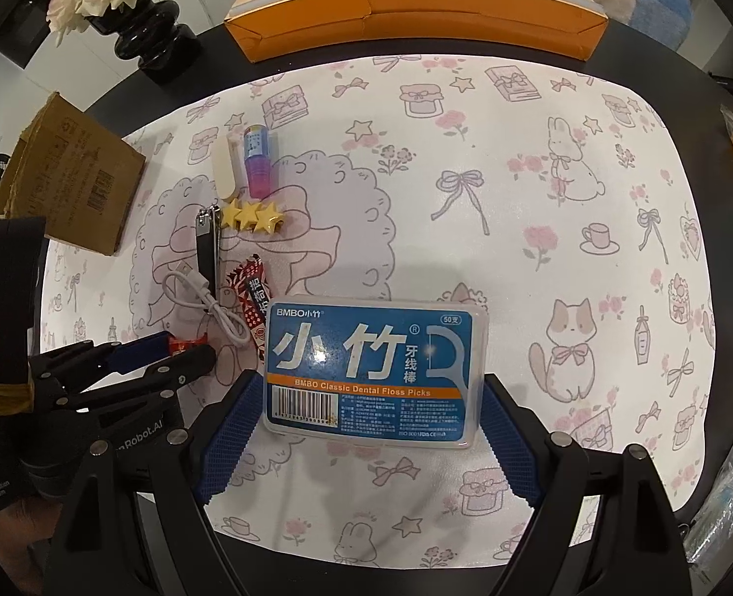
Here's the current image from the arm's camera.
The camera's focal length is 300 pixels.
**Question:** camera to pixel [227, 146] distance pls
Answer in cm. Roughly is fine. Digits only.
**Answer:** 20

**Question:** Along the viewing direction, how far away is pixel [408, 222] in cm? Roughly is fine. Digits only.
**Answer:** 18

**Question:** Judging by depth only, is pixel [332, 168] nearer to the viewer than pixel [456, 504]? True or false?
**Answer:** false

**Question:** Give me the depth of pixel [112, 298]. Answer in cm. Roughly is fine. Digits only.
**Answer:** 21

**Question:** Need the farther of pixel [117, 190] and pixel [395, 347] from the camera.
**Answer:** pixel [117, 190]

